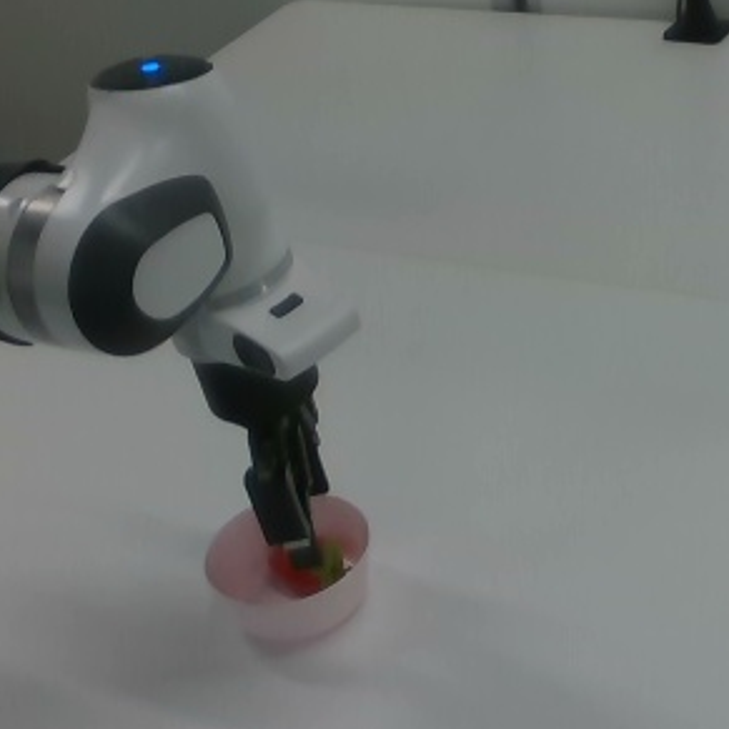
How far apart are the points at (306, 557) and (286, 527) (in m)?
0.044
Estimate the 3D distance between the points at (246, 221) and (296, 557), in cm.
24.3
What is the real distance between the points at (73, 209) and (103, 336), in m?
0.069
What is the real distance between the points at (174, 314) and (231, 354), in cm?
8.7
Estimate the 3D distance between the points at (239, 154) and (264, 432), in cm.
18.7
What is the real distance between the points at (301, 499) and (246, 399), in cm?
8.4
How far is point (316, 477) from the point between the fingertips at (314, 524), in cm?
3.8
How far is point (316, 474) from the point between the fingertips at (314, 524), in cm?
3.9
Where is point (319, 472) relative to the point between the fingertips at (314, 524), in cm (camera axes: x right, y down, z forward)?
0.1, -3.5, 2.0
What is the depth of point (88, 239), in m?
0.794
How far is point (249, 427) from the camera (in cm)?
96.1
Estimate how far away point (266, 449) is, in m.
0.966
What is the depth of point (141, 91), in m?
0.831
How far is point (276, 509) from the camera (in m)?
0.960
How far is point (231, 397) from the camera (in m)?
0.948
